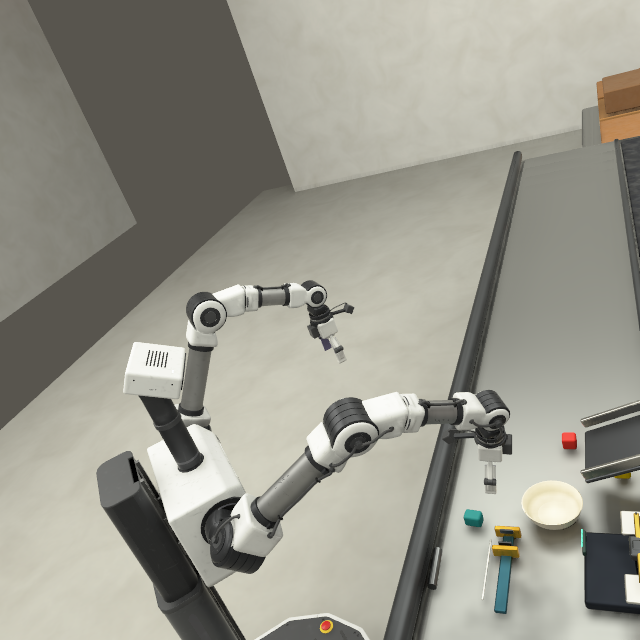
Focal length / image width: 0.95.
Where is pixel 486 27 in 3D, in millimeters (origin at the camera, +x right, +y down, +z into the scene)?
(1733, -3045, 6344)

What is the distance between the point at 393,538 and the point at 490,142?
548.8cm

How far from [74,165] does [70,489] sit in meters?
6.135

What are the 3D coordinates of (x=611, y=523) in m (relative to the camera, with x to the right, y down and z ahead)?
(0.662, 0.462, 1.383)

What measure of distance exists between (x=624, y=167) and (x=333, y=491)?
220.0cm

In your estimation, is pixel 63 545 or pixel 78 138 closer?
pixel 63 545

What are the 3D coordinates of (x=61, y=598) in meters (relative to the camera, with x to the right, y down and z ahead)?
(-1.261, 1.359, 2.973)

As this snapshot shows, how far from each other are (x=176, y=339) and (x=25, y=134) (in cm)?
456.9

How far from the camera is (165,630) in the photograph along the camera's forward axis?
260.5 cm

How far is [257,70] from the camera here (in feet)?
24.336

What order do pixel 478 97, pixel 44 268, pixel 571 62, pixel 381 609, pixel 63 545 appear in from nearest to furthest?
1. pixel 381 609
2. pixel 63 545
3. pixel 571 62
4. pixel 478 97
5. pixel 44 268

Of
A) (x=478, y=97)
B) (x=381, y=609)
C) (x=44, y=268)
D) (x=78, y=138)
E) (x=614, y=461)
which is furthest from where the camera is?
(x=78, y=138)

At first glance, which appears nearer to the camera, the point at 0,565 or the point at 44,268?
the point at 0,565

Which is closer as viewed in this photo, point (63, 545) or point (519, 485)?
point (519, 485)

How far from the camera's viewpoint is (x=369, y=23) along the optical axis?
6.704m

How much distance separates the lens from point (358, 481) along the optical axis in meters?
3.006

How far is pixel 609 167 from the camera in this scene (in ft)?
10.388

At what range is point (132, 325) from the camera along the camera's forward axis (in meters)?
5.837

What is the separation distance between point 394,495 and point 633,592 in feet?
5.772

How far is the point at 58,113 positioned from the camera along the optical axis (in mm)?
8449

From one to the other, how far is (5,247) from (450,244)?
5.540 meters

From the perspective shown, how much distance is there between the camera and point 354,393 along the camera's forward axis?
3668 millimetres

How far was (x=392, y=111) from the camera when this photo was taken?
7137 mm
